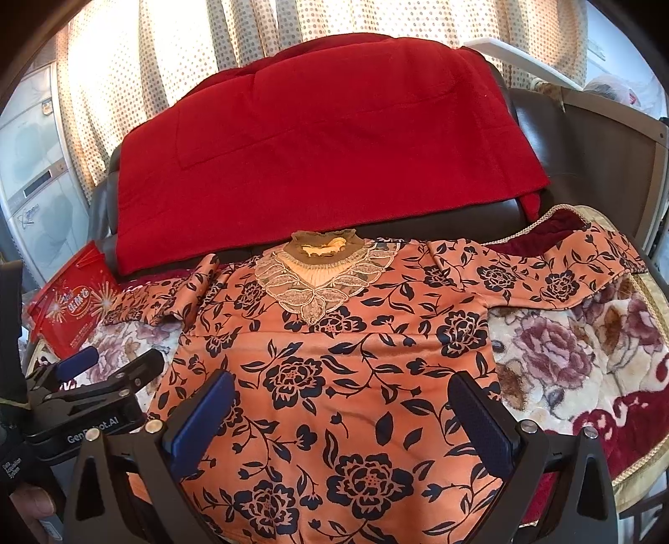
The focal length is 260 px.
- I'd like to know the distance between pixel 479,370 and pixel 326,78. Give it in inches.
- roughly 25.4 inches
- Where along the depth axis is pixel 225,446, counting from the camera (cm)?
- roughly 23.4 centimetres
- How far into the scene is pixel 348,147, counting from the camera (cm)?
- roughly 50.2 centimetres
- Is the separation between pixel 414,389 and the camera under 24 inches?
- yes
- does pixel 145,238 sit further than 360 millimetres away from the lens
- yes
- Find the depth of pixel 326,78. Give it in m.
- roughly 0.447 metres
